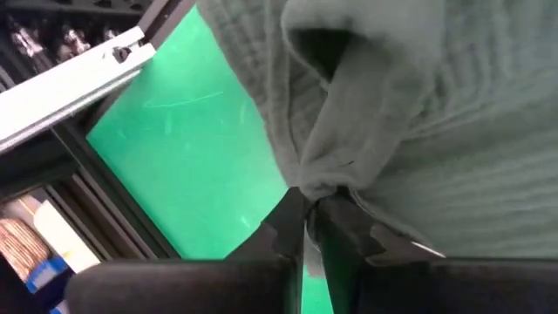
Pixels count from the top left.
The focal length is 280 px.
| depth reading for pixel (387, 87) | 10.7 cm |
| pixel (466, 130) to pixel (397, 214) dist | 5.0 cm |
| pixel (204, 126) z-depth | 18.9 cm |
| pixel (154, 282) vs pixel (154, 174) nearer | Pixel (154, 282) |
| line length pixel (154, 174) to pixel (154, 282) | 20.7 cm |
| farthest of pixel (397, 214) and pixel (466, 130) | Pixel (397, 214) |
